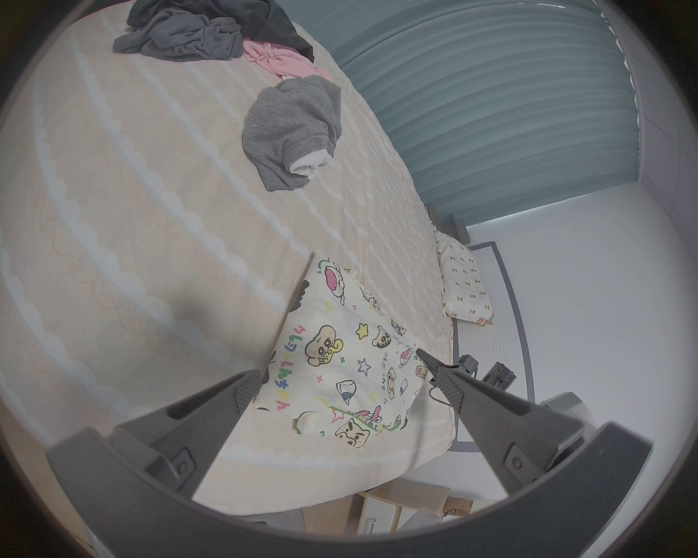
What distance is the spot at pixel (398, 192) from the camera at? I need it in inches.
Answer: 29 inches
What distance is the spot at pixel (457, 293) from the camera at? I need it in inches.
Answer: 39 inches
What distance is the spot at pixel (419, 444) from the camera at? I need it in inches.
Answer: 16 inches
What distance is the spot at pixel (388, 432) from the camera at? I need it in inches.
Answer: 12 inches
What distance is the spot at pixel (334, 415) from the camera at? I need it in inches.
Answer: 8 inches
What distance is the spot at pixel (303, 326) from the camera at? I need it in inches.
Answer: 7 inches
